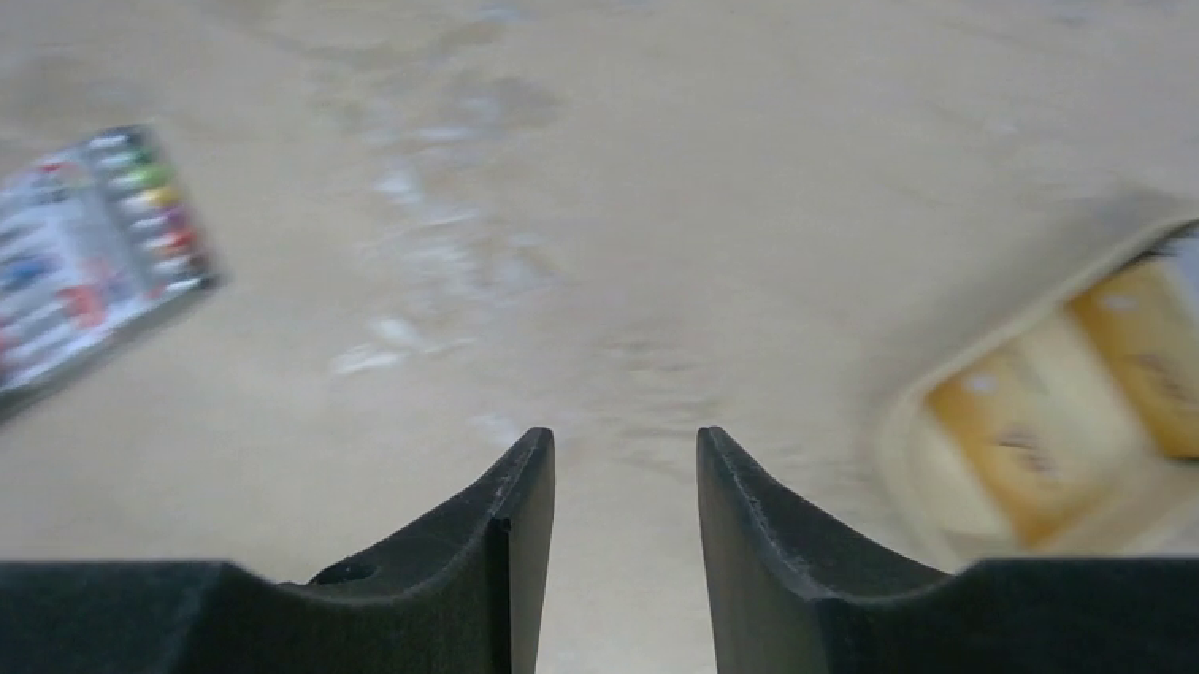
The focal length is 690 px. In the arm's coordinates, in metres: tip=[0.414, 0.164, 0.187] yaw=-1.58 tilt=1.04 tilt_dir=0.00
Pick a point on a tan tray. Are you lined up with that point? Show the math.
Tan tray: pixel (1163, 489)
Spot straight below the gripper: (637, 457)
Error right in the picture ≈ 0.238 m
Error up in the picture ≈ -0.016 m
Picture right, in the arm's axes = (cos(yaw), sin(yaw)) = (cos(-1.58), sin(-1.58)) = (-0.009, -1.000)
Picture up, in the arm's axes = (-sin(yaw), cos(yaw)) = (1.000, -0.009)
Move = error right × picture right + error up × picture up = 0.238 × (-0.009, -1.000) + (-0.016) × (1.000, -0.009) = (-0.018, -0.238) m
New position = tip + move = (0.414, 0.164) + (-0.018, -0.238) = (0.396, -0.074) m
Length of the move = √((-0.018)² + (-0.238)²) = 0.239 m
Lined up (within 0.02 m)? 0.239 ≥ 0.02, so no
